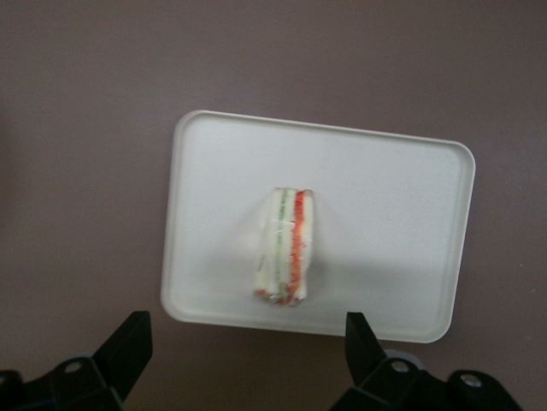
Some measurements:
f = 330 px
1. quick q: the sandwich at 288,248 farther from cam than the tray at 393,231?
No.
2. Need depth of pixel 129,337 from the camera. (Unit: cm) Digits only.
13
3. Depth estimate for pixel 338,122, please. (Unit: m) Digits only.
0.42
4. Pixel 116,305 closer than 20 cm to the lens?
No.
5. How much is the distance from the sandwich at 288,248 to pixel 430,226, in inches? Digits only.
8
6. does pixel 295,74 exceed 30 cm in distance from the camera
Yes.
